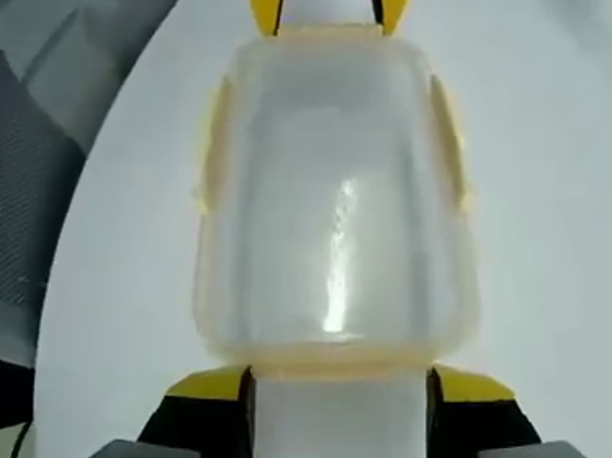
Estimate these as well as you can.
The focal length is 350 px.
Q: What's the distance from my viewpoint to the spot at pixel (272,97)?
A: 20.9 cm
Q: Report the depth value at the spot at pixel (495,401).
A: 7.6 cm
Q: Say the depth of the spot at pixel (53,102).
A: 24.4 cm
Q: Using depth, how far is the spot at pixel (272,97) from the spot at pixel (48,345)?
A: 23.8 cm
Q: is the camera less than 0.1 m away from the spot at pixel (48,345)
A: No
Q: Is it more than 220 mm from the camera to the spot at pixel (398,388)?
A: No
